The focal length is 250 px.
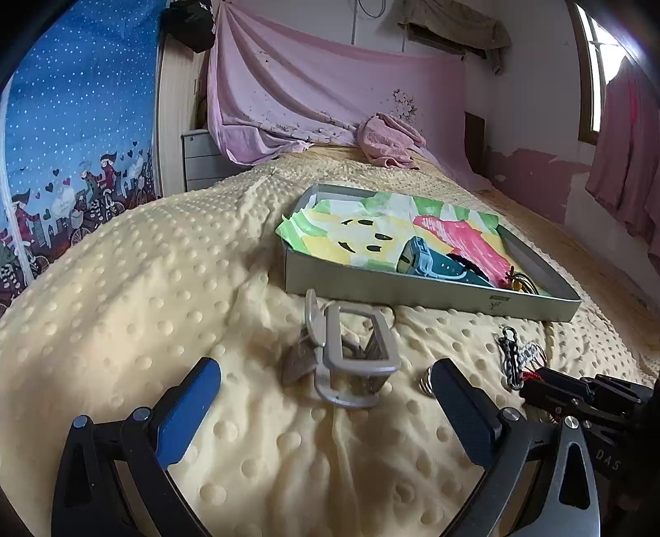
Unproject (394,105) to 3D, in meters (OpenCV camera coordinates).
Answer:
(0.432, -1.148, 1.256)

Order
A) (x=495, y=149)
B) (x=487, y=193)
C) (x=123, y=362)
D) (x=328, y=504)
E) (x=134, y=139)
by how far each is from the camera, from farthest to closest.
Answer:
(x=495, y=149), (x=487, y=193), (x=134, y=139), (x=123, y=362), (x=328, y=504)

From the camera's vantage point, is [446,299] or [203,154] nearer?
[446,299]

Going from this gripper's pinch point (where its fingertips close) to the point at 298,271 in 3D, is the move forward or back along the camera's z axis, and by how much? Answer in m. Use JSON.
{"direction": "forward", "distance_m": 0.052}

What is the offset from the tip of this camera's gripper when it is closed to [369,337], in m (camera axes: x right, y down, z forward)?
(0.029, -0.003, 0.032)

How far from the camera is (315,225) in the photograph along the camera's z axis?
300 mm

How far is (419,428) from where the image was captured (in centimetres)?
10.5

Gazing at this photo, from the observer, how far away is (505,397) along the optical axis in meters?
0.117

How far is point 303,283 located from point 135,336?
12.3 centimetres

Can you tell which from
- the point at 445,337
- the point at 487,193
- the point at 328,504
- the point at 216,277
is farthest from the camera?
the point at 487,193

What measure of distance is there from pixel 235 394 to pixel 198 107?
159.3cm

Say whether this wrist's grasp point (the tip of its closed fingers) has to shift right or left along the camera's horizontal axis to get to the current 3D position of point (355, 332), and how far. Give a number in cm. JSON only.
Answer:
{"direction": "right", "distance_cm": 2.0}

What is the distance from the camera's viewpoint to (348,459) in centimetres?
9.0

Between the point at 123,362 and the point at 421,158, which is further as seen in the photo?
the point at 421,158

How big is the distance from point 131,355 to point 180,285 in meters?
0.069

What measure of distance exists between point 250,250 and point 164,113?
1199 millimetres

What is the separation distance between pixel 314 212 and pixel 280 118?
109.7 centimetres

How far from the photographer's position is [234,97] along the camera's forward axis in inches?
39.34

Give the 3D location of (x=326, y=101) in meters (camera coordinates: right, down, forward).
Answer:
(0.001, -1.083, 1.188)

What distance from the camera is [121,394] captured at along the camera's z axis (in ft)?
0.296

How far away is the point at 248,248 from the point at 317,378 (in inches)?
6.02

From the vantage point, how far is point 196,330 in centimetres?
14.1

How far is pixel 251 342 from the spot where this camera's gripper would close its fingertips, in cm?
4.5

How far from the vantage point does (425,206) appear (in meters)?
0.381

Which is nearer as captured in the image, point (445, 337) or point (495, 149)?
point (445, 337)

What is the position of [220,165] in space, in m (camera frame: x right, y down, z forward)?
(-0.542, -0.626, 1.112)

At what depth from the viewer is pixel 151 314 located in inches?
5.35
